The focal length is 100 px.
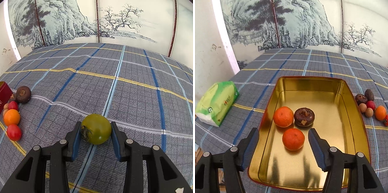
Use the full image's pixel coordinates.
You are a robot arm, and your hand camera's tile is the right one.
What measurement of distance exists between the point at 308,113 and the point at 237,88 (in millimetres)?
270

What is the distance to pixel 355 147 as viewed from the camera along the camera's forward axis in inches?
5.60

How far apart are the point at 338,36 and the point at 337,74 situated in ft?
1.55

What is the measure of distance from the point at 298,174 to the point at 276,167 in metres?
0.04

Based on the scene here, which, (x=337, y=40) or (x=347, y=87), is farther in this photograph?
(x=337, y=40)

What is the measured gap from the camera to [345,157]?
0.06m

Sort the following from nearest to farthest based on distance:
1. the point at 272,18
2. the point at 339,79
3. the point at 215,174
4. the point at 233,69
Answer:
the point at 215,174 → the point at 339,79 → the point at 272,18 → the point at 233,69

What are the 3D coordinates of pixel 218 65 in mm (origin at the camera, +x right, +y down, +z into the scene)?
(-691, -313, 746)

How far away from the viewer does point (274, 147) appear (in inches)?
6.52

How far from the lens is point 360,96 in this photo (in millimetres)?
226

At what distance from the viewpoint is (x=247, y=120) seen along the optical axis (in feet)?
0.71

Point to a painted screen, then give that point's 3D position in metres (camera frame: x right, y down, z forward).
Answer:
(299, 26), at (0.066, -0.511, 0.598)

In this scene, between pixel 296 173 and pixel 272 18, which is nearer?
pixel 296 173

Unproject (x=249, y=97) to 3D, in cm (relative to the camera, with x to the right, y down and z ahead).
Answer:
(-12.3, 0.1, 27.7)

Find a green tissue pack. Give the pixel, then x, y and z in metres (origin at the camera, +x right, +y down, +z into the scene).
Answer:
[218,104], at (-0.184, 0.017, 0.200)

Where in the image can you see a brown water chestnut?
(304, 116)

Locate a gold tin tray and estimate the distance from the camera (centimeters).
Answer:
[331,94], 26.3 centimeters

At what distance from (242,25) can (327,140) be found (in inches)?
37.19

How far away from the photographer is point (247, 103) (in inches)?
10.18

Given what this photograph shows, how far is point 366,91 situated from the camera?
0.755 ft

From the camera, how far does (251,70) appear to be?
1.376ft
